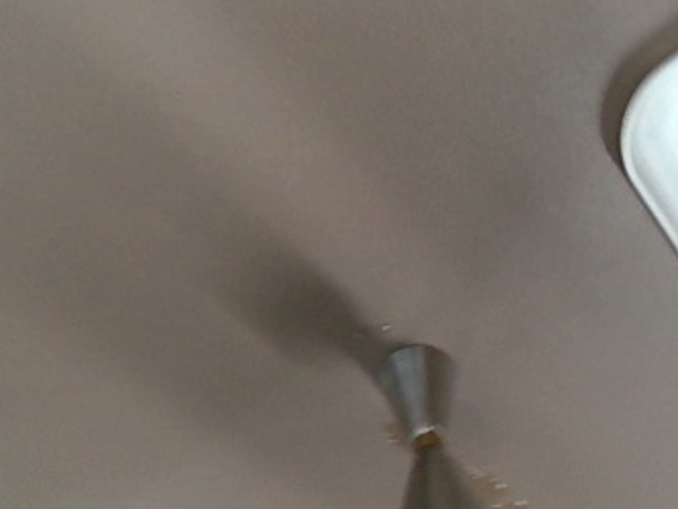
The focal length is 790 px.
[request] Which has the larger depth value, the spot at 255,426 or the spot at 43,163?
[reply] The spot at 255,426
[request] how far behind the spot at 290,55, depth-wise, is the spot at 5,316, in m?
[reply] 0.056 m
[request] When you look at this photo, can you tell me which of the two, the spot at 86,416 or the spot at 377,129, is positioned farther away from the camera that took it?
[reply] The spot at 86,416
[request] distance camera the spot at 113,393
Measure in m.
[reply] 0.393 m
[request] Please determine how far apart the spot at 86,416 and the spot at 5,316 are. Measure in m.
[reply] 0.067 m
